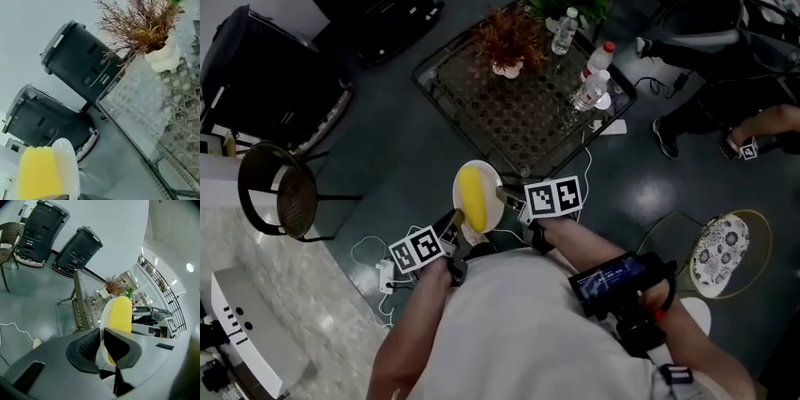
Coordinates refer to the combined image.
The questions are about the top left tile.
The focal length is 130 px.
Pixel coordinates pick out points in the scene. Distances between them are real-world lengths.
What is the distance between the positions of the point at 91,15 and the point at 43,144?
184.7 centimetres

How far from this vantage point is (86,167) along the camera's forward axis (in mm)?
1383

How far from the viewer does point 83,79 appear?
136.8 centimetres

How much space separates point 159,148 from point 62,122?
1.25 meters

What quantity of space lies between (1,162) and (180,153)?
1.69 metres

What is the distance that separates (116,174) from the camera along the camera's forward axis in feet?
3.47

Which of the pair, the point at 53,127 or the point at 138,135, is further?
the point at 53,127

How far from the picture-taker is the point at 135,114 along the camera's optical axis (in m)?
0.43

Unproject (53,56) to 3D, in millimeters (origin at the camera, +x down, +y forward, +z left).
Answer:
(-424, 1220, 425)

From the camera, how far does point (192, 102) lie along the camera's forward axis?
0.31 m

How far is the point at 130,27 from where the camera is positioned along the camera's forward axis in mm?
338

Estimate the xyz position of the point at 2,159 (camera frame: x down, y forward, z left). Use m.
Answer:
(0.643, 1.144, 1.125)

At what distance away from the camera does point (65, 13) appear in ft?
5.52

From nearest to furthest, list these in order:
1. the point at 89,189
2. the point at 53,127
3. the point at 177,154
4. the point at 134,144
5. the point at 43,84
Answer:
the point at 177,154, the point at 134,144, the point at 89,189, the point at 53,127, the point at 43,84

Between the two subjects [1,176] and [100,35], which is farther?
[1,176]

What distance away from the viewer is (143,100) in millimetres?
443

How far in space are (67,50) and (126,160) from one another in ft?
3.75
